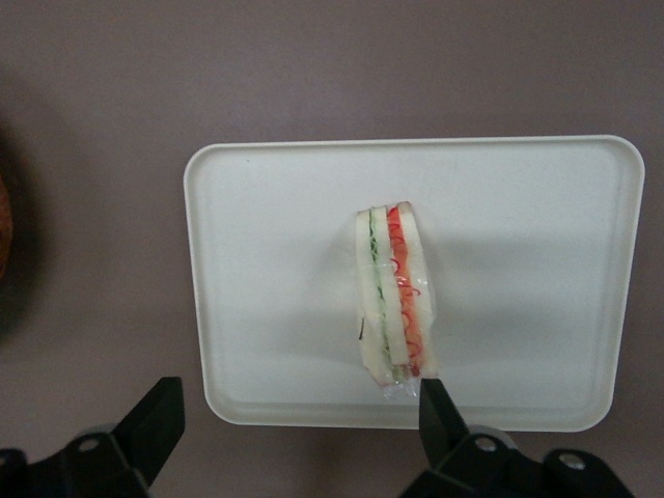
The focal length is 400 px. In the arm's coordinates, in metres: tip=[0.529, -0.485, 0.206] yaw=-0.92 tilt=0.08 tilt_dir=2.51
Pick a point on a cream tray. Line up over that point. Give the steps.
Cream tray: at (518, 229)
Going straight down, the gripper lands at: (336, 270)
Error right in the picture ~ 0.157 m
Error up in the picture ~ 0.036 m
Picture right, in the arm's axes = (cos(yaw), sin(yaw)) = (cos(-0.92), sin(-0.92)) = (0.606, -0.796)
Picture up, in the arm's axes = (-sin(yaw), cos(yaw)) = (0.796, 0.606)
Move = error right * picture right + error up * picture up = 0.157 * (0.606, -0.796) + 0.036 * (0.796, 0.606) = (0.124, -0.103) m
New position = tip + move = (0.529, -0.485) + (0.124, -0.103) = (0.653, -0.588) m
Length of the move = sqrt(0.124**2 + (-0.103)**2) = 0.161 m
Lined up before the move (within 0.02 m)? 0.161 >= 0.02, so no
